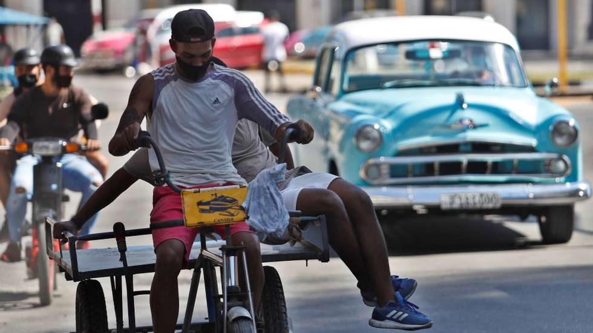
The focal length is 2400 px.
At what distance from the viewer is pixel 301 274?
17375mm

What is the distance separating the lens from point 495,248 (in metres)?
19.1

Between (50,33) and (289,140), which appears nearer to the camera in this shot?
(289,140)

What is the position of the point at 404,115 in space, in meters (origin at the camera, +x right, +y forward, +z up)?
(0.84, 18.62, 0.40)

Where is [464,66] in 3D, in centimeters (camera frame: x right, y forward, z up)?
(146, 2095, 87)

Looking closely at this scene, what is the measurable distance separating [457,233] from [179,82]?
10.6 metres

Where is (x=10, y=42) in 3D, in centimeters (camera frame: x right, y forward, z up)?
(-533, 4481, 232)

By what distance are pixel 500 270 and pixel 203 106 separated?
23.1 feet

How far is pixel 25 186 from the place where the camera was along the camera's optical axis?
16.6 meters

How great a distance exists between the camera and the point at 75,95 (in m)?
17.3

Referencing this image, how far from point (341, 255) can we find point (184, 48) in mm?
1185

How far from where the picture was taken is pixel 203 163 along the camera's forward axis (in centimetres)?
1027

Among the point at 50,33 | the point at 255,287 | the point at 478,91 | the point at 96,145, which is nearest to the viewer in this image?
the point at 255,287

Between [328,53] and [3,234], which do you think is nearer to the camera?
[3,234]

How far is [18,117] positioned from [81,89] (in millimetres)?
586

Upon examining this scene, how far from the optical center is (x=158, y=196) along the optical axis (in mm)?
10500

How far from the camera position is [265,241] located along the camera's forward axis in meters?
10.4

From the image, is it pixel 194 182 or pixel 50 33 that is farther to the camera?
pixel 50 33

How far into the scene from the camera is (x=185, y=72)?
10289mm

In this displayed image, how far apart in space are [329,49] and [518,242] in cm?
364

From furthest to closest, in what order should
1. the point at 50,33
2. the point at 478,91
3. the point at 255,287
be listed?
the point at 50,33 → the point at 478,91 → the point at 255,287

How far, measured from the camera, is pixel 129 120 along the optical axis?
10.1m

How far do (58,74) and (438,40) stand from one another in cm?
484
